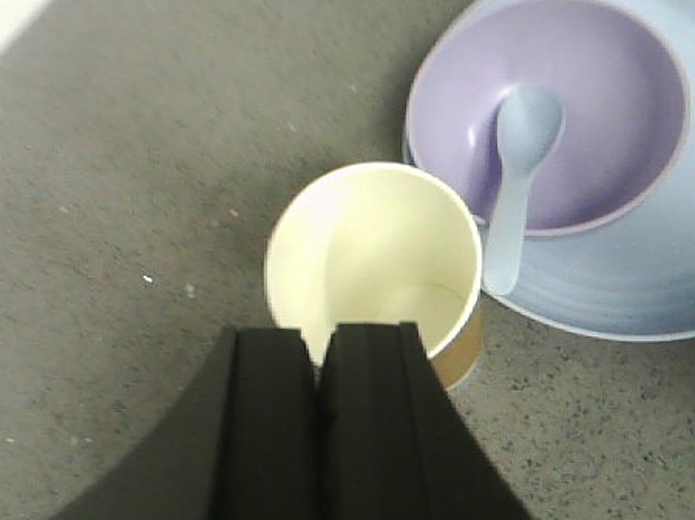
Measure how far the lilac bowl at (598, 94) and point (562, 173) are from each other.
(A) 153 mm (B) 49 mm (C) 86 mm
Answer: B
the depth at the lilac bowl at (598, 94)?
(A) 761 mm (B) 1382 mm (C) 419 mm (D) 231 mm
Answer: C
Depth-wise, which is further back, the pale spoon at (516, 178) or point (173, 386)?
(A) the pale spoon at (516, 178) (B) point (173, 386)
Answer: B
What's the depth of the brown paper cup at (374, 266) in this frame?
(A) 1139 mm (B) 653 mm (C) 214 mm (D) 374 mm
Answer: D
